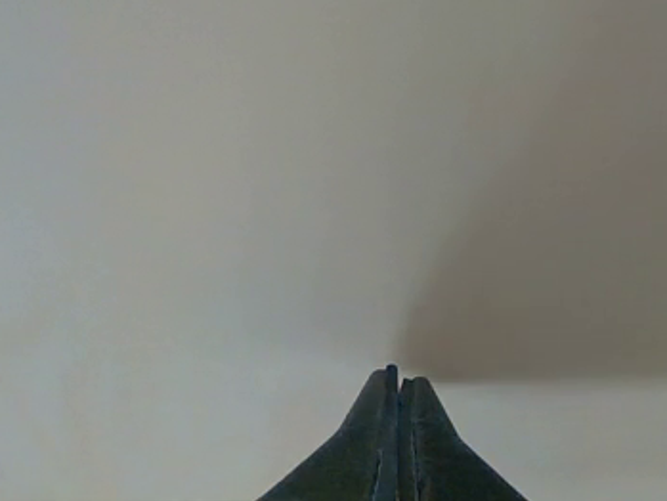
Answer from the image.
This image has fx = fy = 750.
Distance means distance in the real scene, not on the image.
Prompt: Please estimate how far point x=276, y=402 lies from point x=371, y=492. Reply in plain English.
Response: My estimate is 8.9 centimetres.

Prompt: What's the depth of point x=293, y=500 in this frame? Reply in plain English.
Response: Roughly 8.3 centimetres from the viewpoint.

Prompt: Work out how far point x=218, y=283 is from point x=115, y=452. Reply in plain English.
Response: That's roughly 5.7 centimetres.

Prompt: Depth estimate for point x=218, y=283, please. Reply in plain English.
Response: 17.0 centimetres from the camera.

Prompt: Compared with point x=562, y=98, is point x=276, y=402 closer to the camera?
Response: No

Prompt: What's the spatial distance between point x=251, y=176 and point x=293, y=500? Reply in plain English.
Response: I'd say 8.8 centimetres.

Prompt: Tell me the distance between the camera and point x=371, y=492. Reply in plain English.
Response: Point x=371, y=492 sits about 8.6 centimetres away.

